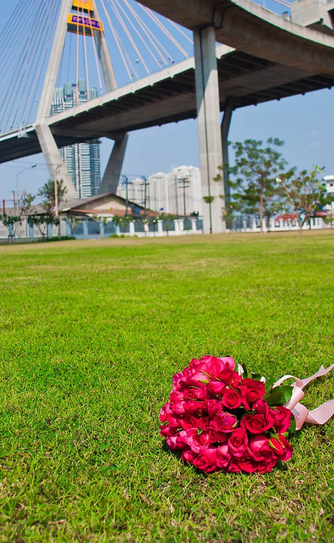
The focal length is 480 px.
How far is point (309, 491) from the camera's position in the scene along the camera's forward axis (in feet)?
5.81

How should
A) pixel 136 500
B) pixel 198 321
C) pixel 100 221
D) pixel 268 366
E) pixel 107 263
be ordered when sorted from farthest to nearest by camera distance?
1. pixel 100 221
2. pixel 107 263
3. pixel 198 321
4. pixel 268 366
5. pixel 136 500

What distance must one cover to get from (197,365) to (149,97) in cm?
5562

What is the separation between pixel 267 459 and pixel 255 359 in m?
1.34

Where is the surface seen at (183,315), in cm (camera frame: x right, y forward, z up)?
(17, 488, -44)

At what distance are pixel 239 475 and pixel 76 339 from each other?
2255mm

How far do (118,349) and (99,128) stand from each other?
67359mm

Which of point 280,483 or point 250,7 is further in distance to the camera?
point 250,7

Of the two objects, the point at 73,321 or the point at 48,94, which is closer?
the point at 73,321

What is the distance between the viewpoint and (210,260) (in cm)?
1227

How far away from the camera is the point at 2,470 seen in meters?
1.93

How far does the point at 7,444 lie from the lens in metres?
2.14

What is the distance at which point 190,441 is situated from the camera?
1.94m

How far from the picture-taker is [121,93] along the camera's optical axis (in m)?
50.2

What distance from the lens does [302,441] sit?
2.16 m

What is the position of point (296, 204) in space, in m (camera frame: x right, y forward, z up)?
(9.29, 34.36, 4.79)

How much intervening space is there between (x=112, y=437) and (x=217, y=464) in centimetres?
52

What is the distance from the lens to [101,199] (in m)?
67.1

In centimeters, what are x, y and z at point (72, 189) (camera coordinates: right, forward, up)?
(-1306, 6562, 1124)

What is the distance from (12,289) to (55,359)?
4229mm

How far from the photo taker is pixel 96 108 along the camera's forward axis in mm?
55342

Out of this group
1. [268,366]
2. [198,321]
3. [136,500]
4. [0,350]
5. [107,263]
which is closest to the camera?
[136,500]

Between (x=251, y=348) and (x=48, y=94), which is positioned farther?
(x=48, y=94)
